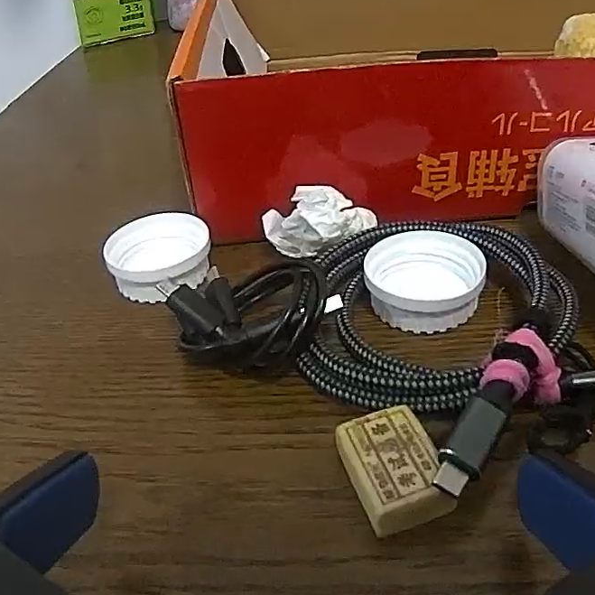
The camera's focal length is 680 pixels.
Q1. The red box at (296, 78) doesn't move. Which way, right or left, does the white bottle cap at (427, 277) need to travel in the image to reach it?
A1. left

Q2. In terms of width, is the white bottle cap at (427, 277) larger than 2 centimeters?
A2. yes

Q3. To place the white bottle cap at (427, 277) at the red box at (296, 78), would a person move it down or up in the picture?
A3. up

